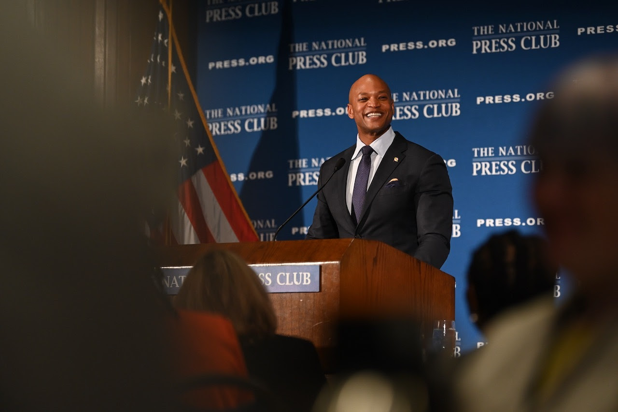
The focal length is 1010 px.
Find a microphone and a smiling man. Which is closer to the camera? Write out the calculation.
Microphone: pixel (336, 168), depth ~ 316.0 cm
Smiling man: pixel (386, 183), depth ~ 386.9 cm
Depths: 316.0 < 386.9
Closer: microphone
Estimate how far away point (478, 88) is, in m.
5.79
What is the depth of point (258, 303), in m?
1.30
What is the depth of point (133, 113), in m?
1.25
